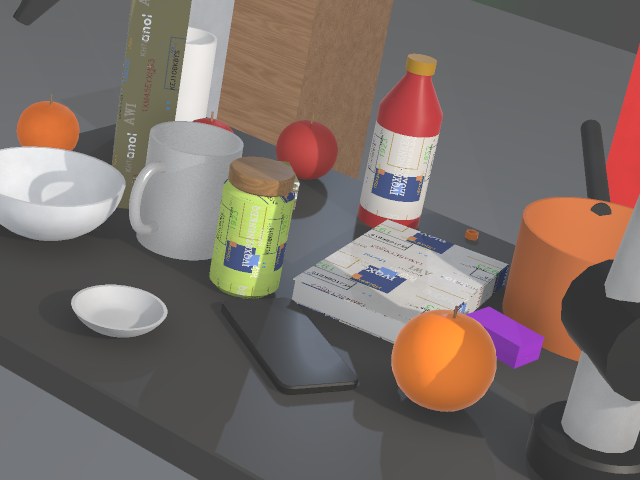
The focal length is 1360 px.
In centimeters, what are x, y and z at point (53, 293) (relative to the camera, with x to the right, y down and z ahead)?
(-22.7, 4.6, 115.8)

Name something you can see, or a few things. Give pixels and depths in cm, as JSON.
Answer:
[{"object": "bowl", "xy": [118, 310], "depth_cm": 114.2}, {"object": "phone", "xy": [288, 346], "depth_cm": 112.8}]

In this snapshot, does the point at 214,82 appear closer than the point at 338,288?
No

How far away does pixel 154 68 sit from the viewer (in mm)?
1287

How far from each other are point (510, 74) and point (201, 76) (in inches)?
148.96

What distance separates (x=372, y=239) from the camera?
1.326 metres

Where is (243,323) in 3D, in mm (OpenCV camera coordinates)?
(-65, 71, 1151)

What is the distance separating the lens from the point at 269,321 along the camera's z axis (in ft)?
3.816

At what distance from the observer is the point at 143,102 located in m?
1.300

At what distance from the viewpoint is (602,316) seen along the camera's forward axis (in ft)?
3.184

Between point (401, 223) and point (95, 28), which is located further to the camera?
point (95, 28)

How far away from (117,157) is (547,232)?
0.426 meters

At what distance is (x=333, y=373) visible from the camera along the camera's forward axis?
1100 millimetres

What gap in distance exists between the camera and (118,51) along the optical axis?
457.5 cm

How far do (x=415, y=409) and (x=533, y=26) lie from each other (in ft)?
16.600

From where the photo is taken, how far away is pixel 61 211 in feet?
3.929

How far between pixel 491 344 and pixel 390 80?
3.811 m

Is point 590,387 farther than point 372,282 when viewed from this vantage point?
No
